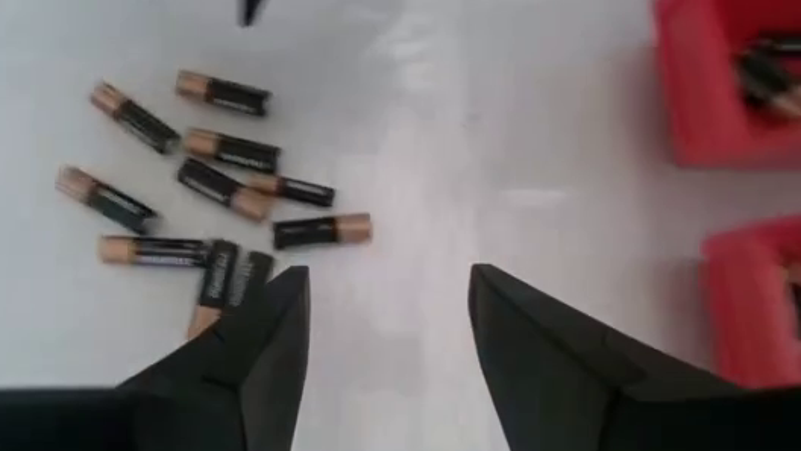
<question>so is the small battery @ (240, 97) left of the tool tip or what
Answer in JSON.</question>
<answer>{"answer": true}</answer>
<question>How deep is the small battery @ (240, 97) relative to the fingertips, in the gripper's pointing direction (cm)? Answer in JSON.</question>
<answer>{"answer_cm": 16.2}</answer>
